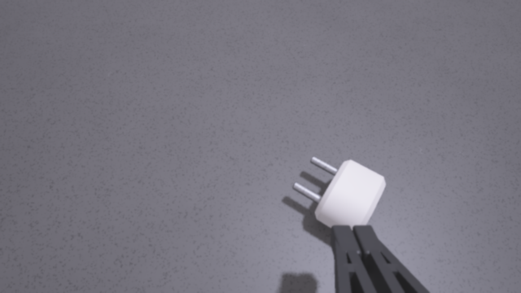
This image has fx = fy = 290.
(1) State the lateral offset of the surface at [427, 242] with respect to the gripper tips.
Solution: Roughly 5.1 centimeters right.
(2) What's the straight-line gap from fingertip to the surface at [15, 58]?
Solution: I'd put it at 26.5 centimeters.
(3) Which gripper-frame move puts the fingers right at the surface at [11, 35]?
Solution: Travel 23.8 centimeters left, 6.6 centimeters up and 16.1 centimeters forward.
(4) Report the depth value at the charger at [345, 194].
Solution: That's 13.4 centimeters.
